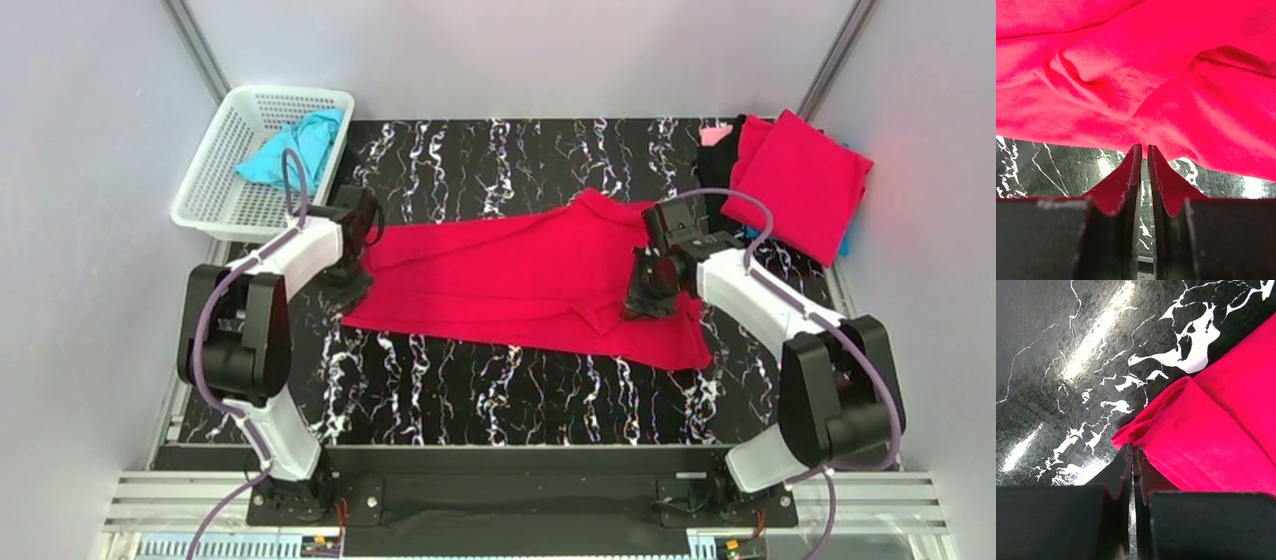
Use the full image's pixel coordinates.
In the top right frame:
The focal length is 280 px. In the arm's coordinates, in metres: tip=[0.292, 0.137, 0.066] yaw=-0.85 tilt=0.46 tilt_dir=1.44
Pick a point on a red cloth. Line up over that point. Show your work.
Red cloth: at (1152, 48)
Going straight down, the gripper lands at: (1166, 109)
Offset right in the picture ≈ -0.005 m
Offset up in the picture ≈ 0.046 m
Picture right, in the arm's axes = (cos(yaw), sin(yaw)) = (cos(-0.85), sin(-0.85)) = (0.660, -0.751)
Picture up, in the arm's axes = (-sin(yaw), cos(yaw)) = (0.751, 0.660)
Move = offset right × picture right + offset up × picture up = -0.005 × (0.660, -0.751) + 0.046 × (0.751, 0.660) = (0.031, 0.034) m
Target = tip + move = (0.292, 0.137) + (0.031, 0.034) = (0.323, 0.171) m
Distance to move = √(0.031² + 0.034²) = 0.046 m
Lined up to begin with (within 0.02 m)? 0.046 ≥ 0.02, so no
